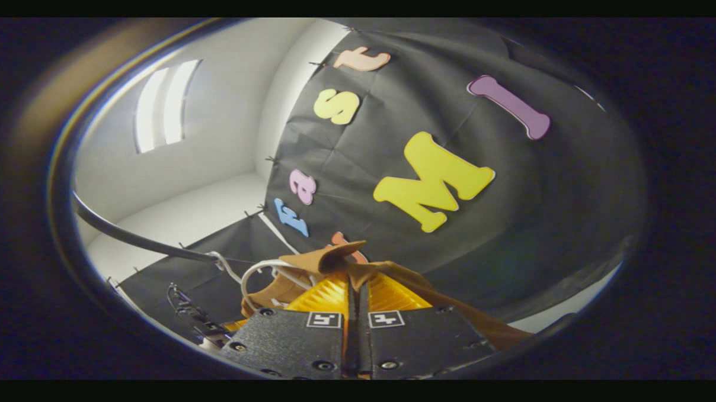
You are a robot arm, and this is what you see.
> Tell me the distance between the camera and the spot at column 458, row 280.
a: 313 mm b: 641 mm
b
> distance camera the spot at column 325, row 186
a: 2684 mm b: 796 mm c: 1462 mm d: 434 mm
b
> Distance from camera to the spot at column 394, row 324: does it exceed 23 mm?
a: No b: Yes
b
